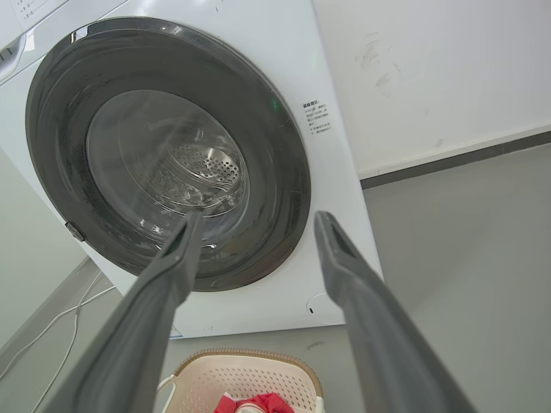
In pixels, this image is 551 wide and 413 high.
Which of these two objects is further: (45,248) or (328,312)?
(45,248)

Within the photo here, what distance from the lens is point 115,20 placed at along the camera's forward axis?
32.5 cm

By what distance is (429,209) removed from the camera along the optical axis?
911mm

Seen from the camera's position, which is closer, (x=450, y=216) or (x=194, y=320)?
(x=194, y=320)

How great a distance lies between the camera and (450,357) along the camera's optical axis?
555 mm

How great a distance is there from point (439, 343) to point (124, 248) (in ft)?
2.167

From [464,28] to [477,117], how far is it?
278mm

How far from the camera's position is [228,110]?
0.383 metres

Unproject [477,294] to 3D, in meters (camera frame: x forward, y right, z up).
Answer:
(0.640, 0.434, -0.190)

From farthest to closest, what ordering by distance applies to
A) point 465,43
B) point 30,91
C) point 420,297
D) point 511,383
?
1. point 465,43
2. point 420,297
3. point 511,383
4. point 30,91

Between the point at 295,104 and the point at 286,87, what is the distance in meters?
0.026

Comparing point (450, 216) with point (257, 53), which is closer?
point (257, 53)

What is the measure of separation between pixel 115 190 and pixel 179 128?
196mm

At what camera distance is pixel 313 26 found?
13.50 inches

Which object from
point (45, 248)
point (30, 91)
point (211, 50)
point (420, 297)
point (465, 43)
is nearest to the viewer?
point (211, 50)

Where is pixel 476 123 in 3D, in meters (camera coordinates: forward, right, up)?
(0.958, 0.651, 0.272)

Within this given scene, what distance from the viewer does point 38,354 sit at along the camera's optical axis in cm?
97.5

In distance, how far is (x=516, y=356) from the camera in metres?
0.521

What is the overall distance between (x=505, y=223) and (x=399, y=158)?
386 millimetres

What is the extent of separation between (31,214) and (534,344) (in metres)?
1.641

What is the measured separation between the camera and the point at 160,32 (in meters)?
0.323

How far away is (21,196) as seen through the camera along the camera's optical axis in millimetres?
1100

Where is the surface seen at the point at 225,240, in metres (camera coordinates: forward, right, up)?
(0.540, -0.097, -0.064)
